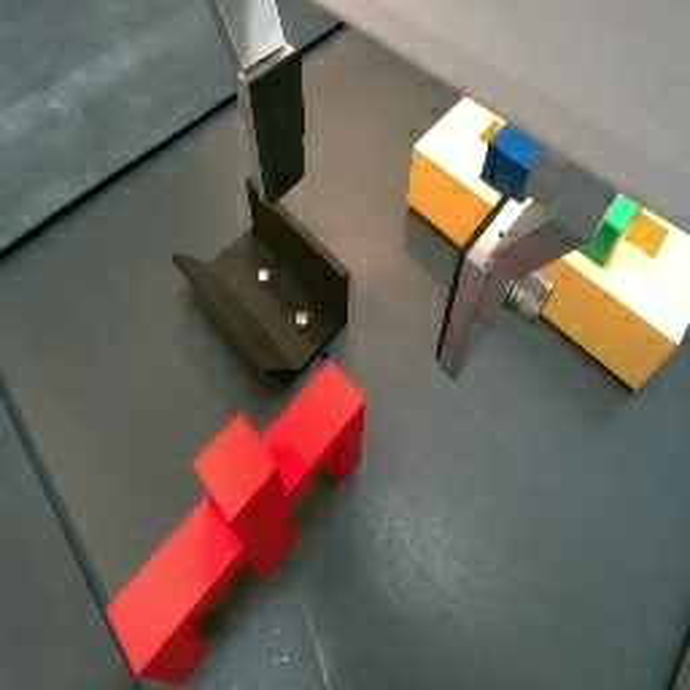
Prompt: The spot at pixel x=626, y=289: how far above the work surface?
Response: Its height is 54 mm.

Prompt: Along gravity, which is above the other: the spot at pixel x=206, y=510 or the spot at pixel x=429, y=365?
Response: It's the spot at pixel x=206, y=510.

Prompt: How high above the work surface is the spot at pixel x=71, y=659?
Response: Its height is 25 mm.

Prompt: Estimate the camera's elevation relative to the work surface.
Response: The camera is at 292 mm.

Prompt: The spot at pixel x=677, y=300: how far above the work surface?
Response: It's 55 mm up.

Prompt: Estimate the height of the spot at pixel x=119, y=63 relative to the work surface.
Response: Its height is 57 mm.

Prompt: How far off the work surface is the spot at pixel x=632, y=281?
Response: It's 54 mm up.

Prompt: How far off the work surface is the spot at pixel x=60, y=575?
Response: It's 17 mm up.

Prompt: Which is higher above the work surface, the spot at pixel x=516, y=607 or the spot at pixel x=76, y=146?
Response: It's the spot at pixel x=76, y=146.

